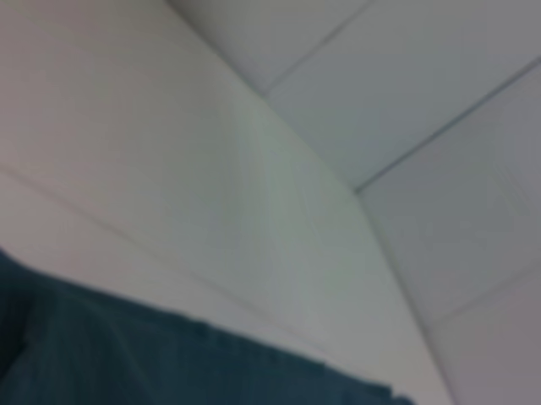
Taking the surface at [24, 324] as the reference, the surface at [483, 170] is farther away by 85 cm.
From the lens, the surface at [344, 213] is about 107 cm away.
From the lens, the surface at [292, 370] is about 49 cm away.
Between the surface at [419, 353] and the surface at [17, 112], the one that lies farther from the camera is the surface at [419, 353].
From where the picture was taken, the surface at [111, 197] is about 41 cm away.
A straight line from the surface at [483, 170] to the surface at [17, 112] would be 98 cm long.
